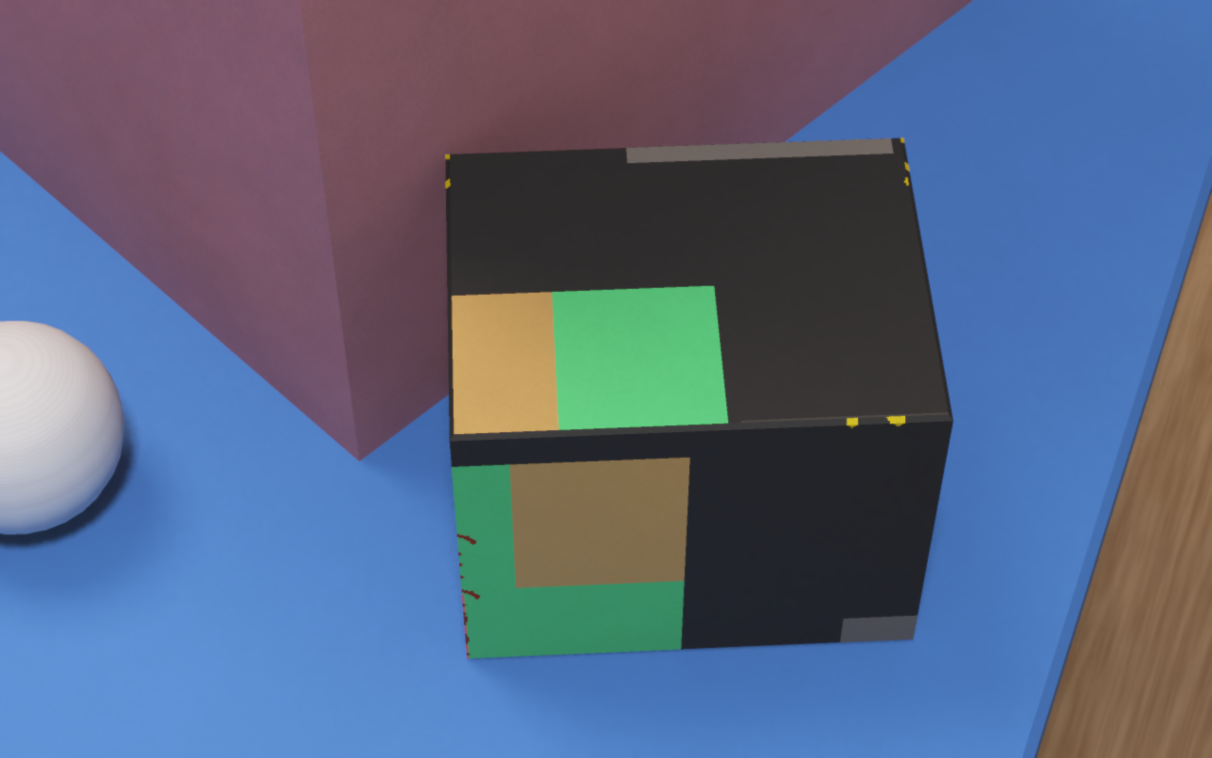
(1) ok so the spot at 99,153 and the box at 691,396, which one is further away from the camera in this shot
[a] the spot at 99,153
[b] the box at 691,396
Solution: [a] the spot at 99,153
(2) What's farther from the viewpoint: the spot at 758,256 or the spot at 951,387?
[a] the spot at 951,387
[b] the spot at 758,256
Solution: [a] the spot at 951,387
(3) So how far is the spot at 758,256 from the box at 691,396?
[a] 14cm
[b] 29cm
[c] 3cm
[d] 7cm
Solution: [c] 3cm
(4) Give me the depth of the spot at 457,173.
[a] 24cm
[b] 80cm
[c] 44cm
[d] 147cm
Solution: [c] 44cm
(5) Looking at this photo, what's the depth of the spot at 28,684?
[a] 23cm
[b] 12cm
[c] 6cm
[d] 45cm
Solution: [d] 45cm
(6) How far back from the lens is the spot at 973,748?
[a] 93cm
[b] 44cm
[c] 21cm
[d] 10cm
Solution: [b] 44cm
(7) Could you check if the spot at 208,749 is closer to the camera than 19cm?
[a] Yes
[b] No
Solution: [b] No
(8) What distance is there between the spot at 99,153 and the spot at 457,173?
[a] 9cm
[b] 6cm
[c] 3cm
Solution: [a] 9cm
